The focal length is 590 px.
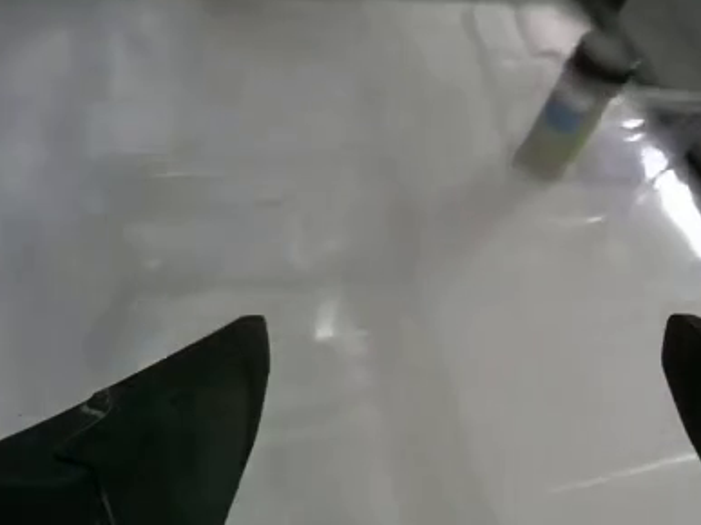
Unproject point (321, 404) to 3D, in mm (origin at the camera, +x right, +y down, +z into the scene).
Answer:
(-15, 80, 339)

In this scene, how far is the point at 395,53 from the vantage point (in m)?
0.520

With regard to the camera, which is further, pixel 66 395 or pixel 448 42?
pixel 448 42

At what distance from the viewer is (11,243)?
0.367 m

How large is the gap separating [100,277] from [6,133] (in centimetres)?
13.1

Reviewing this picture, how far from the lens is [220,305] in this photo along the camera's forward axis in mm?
364

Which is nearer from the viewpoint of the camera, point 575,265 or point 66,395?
point 66,395

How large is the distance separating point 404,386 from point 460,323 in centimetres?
6.0

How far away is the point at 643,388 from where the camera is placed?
1.223ft

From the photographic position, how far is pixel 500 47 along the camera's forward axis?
1.809 ft

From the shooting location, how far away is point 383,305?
1.244 ft

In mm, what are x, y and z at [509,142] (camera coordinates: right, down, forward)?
(134, -101, 480)

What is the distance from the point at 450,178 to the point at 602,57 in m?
0.138

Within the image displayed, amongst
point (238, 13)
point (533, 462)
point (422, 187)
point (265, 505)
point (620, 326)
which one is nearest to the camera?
point (265, 505)

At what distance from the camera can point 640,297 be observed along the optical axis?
412mm

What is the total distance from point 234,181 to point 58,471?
0.365m

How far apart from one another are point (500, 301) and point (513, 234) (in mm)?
61

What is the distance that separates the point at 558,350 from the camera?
0.380 m

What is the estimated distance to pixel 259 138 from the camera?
1.442 feet

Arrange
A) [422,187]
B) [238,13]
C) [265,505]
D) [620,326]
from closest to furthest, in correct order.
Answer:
[265,505] < [620,326] < [422,187] < [238,13]

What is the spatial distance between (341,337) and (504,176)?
195mm

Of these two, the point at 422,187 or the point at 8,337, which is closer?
the point at 8,337

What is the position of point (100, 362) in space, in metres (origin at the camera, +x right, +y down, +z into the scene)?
(-0.132, 0.054, 0.336)
